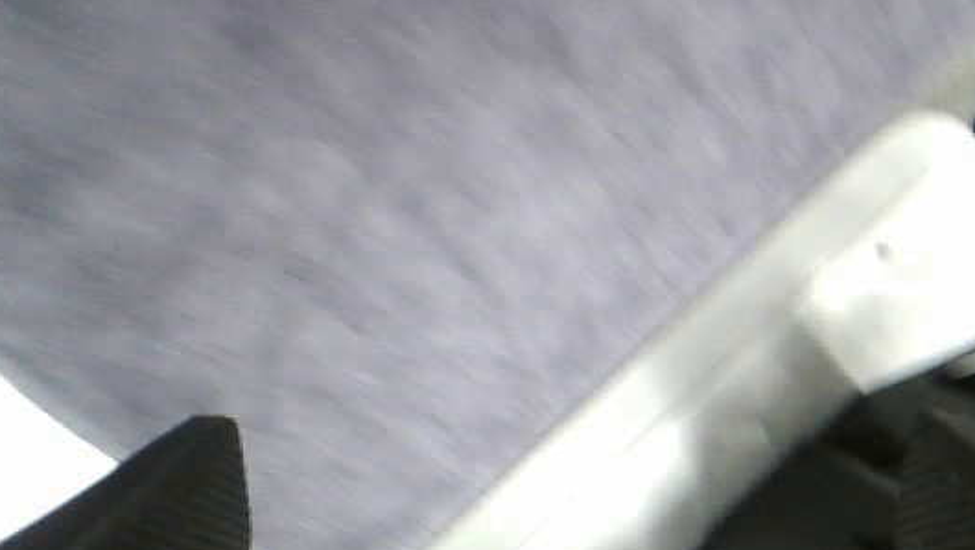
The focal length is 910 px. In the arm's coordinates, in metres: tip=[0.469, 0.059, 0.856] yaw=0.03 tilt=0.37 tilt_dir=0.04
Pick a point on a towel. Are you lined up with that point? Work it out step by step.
Towel: at (452, 115)
Spot straight below the gripper: (390, 201)
Gap right in the image ≈ 0.017 m
Gap up in the image ≈ 0.021 m
Image right, in the arm's axes = (cos(yaw), sin(yaw)) = (cos(0.03), sin(0.03)) = (1.000, 0.030)
Image up, in the arm's axes = (-sin(yaw), cos(yaw)) = (-0.030, 1.000)
Move = gap right × image right + gap up × image up = 0.017 × (1.000, 0.030) + 0.021 × (-0.030, 1.000) = (0.016, 0.022) m
New position = tip + move = (0.469, 0.059) + (0.016, 0.022) = (0.485, 0.081) m
Length of the move = √(0.016² + 0.022²) = 0.027 m
Lined up (within 0.02 m)? 0.027 ≥ 0.02, so no
